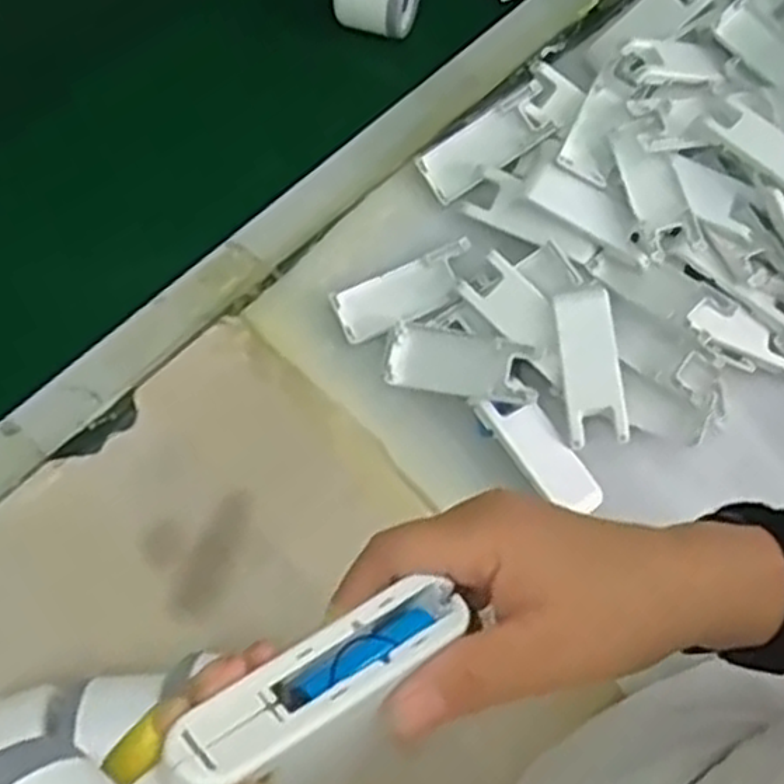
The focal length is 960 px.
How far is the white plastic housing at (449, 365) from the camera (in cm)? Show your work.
Opposite edges: (384, 367), (534, 392)
True size ~ 10.1 cm
Size in the image = sqrt((534 - 384)**2 + (392 - 367)**2) = 152 px
Depth = focal length * true size / size in the image = 960 * 10.1 / 152 = 63.8 cm
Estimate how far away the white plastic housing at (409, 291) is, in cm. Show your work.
Opposite edges: (332, 307), (470, 245)
True size ~ 10.6 cm
Size in the image = sqrt((470 - 332)**2 + (307 - 245)**2) = 151 px
Depth = focal length * true size / size in the image = 960 * 10.6 / 151 = 67.4 cm
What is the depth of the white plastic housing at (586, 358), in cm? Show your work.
Opposite edges: (597, 286), (621, 441)
True size ~ 10.5 cm
Size in the image = sqrt((621 - 597)**2 + (441 - 286)**2) = 157 px
Depth = focal length * true size / size in the image = 960 * 10.5 / 157 = 64.2 cm
